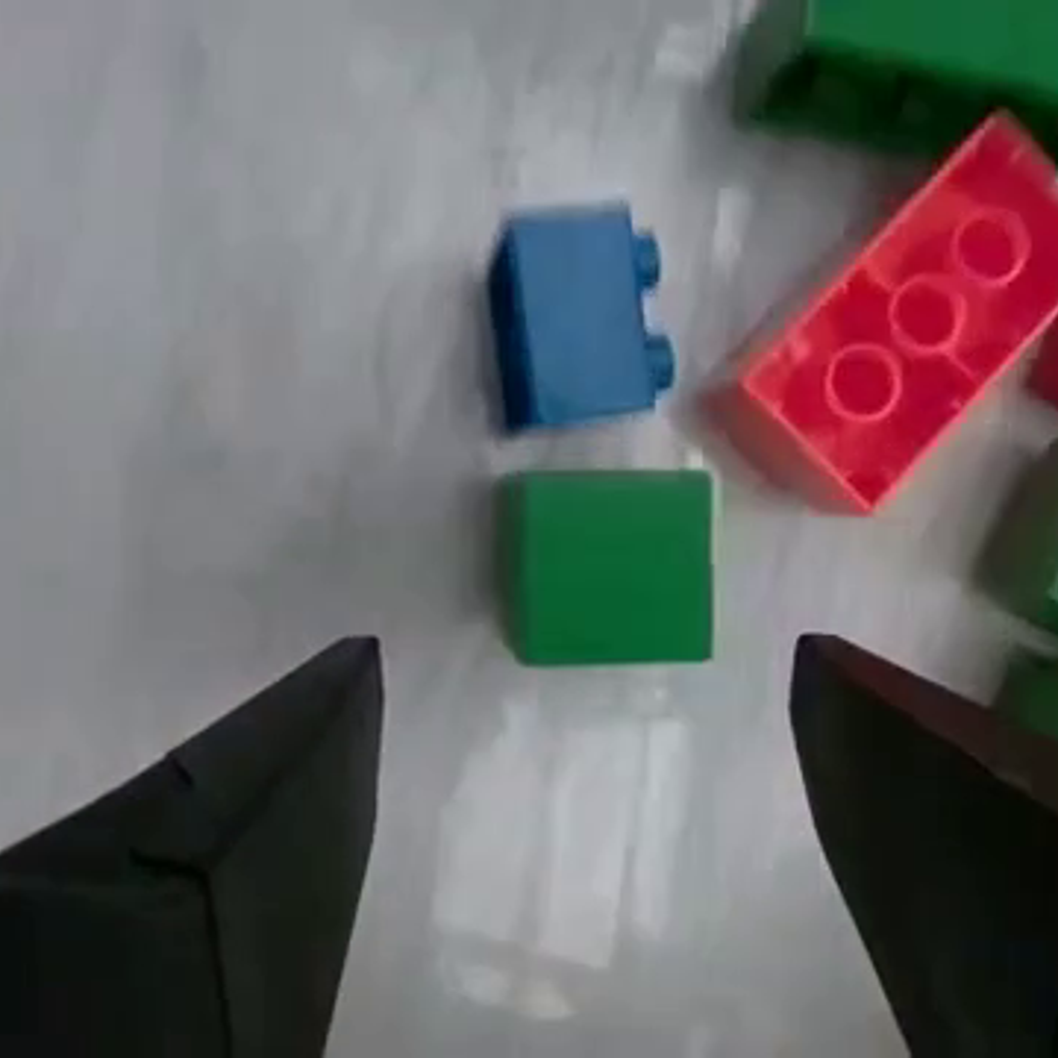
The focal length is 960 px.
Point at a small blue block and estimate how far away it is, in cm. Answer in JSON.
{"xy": [580, 315], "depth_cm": 14.3}
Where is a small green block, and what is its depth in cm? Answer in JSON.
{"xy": [606, 565], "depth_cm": 14.5}
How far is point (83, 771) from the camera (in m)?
0.167
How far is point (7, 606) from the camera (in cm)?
16.5
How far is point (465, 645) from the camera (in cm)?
17.3
